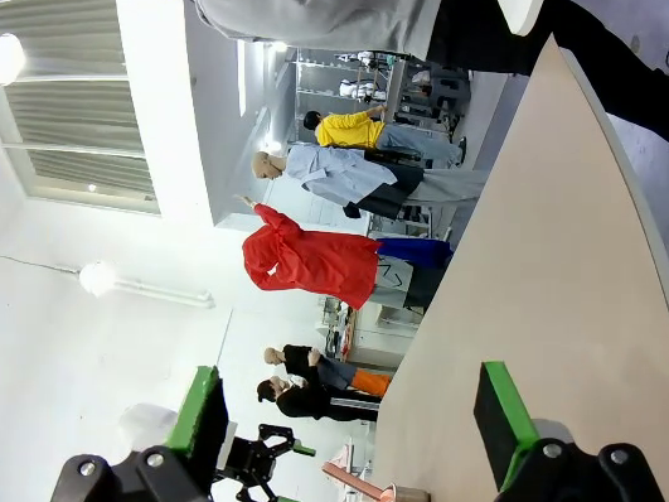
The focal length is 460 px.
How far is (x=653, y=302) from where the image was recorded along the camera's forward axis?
223 mm

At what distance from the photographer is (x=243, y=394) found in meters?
4.37

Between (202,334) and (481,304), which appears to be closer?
(481,304)

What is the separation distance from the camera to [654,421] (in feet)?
0.65

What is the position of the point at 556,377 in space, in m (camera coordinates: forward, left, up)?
(0.328, -0.177, -0.102)

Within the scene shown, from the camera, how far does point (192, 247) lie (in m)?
4.69

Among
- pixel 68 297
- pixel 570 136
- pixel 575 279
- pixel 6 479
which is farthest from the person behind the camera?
pixel 68 297

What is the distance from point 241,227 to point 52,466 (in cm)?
311.3

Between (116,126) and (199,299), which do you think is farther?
(199,299)

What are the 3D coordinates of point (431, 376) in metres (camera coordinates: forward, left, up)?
(0.755, -0.166, -0.216)

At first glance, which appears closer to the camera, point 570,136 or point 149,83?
point 570,136

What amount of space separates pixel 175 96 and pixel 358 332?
2.88 metres

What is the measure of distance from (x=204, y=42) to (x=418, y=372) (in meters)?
3.09

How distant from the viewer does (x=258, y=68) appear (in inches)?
161.39

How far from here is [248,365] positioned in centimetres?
451.4

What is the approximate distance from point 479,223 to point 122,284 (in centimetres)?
439.8

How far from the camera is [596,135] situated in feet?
1.04

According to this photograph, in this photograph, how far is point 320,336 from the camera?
4.83 meters

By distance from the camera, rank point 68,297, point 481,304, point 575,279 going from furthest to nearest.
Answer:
1. point 68,297
2. point 481,304
3. point 575,279

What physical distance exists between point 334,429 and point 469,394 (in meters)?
4.48

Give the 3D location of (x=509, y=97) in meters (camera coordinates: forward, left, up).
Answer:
(2.961, -1.235, 1.094)

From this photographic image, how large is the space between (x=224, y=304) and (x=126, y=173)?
1.67m

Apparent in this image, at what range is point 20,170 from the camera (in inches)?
163.99
